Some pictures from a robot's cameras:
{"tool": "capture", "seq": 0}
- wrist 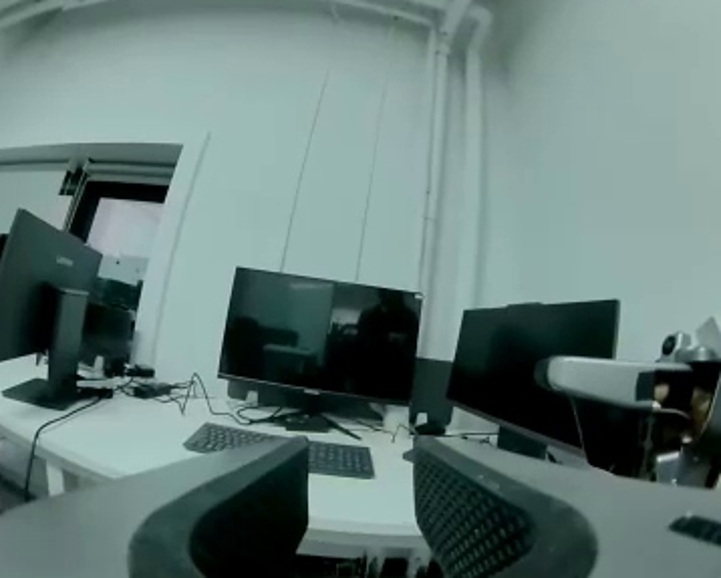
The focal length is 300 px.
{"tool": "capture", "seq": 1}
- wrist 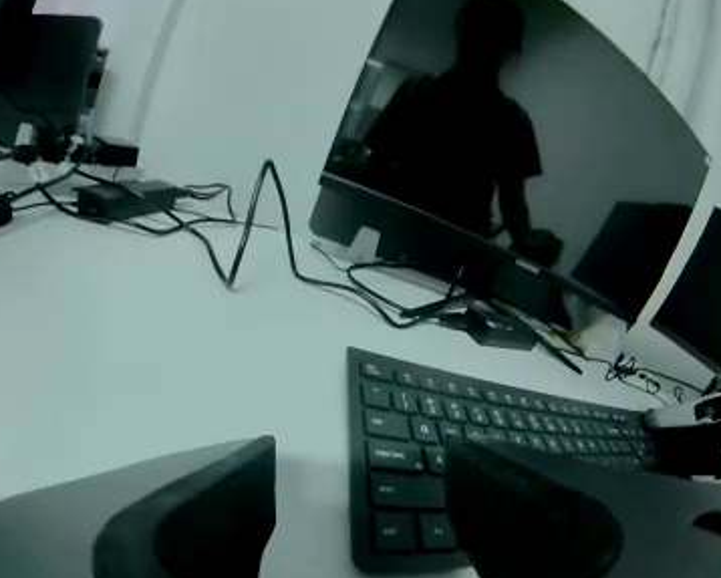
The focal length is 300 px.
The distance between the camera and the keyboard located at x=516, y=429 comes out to 19.2 cm.
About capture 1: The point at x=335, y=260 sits 43.4 cm from the camera.
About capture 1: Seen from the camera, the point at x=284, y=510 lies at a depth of 11.2 cm.
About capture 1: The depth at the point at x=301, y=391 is 18.4 cm.
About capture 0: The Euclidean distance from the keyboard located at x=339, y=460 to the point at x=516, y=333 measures 55.9 cm.
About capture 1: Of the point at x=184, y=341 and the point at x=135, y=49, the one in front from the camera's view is the point at x=184, y=341.
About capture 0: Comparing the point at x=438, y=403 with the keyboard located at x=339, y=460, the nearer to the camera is the keyboard located at x=339, y=460.
